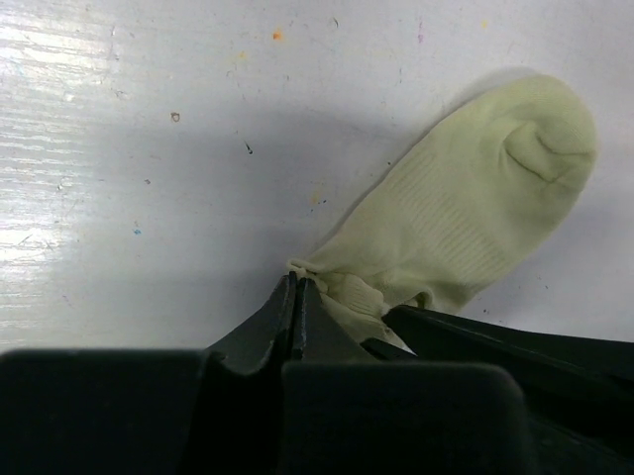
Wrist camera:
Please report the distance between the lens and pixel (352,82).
14.4cm

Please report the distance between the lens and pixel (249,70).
12.9cm

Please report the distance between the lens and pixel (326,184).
15.2cm

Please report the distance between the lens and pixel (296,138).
14.2cm

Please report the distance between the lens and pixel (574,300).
23.9cm

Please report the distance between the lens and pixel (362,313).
16.4cm

